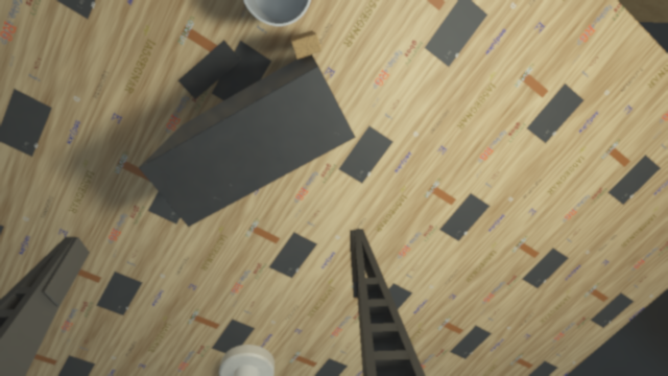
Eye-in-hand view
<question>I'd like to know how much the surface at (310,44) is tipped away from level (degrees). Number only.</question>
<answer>0</answer>
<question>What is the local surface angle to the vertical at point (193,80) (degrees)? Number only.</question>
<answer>90</answer>
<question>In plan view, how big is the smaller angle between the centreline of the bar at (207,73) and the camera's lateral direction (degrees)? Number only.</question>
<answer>37</answer>
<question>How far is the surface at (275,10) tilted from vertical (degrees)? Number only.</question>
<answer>89</answer>
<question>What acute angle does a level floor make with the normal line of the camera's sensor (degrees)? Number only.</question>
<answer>65</answer>
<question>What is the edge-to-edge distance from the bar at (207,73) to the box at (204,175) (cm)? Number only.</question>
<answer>1.8</answer>
